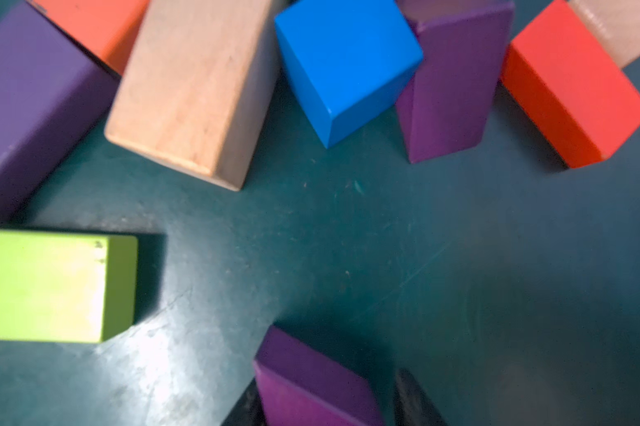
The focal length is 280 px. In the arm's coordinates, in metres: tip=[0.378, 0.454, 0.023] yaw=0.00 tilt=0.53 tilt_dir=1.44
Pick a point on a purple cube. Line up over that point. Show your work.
Purple cube: at (462, 31)
Going straight down, the gripper lands at: (328, 389)
Gap right in the image ≈ 0.034 m
Gap up in the image ≈ 0.102 m
Image right, in the arm's axes = (cos(yaw), sin(yaw)) = (cos(0.00), sin(0.00)) = (1.000, 0.000)
Image up, in the arm's axes = (-sin(yaw), cos(yaw)) = (0.000, 1.000)
Move = gap right × image right + gap up × image up = 0.034 × (1.000, 0.000) + 0.102 × (0.000, 1.000) = (0.034, 0.102) m
Target = tip + move = (0.378, 0.454) + (0.034, 0.102) = (0.412, 0.556) m
Length of the move = √(0.034² + 0.102²) = 0.108 m
Lined up before the move (within 0.02 m)? 0.108 ≥ 0.02, so no
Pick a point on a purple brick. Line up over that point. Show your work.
Purple brick: at (20, 100)
Going straight down, the gripper lands at: (328, 389)
Gap right in the image ≈ -0.096 m
Gap up in the image ≈ 0.087 m
Image right, in the arm's axes = (cos(yaw), sin(yaw)) = (cos(0.00), sin(0.00)) = (1.000, 0.000)
Image up, in the arm's axes = (-sin(yaw), cos(yaw)) = (0.000, 1.000)
Move = gap right × image right + gap up × image up = -0.096 × (1.000, 0.000) + 0.087 × (0.000, 1.000) = (-0.096, 0.087) m
Target = tip + move = (0.378, 0.454) + (-0.096, 0.087) = (0.282, 0.541) m
Length of the move = √((-0.096)² + 0.087²) = 0.130 m
Lined up before the move (within 0.02 m)? 0.130 ≥ 0.02, so no
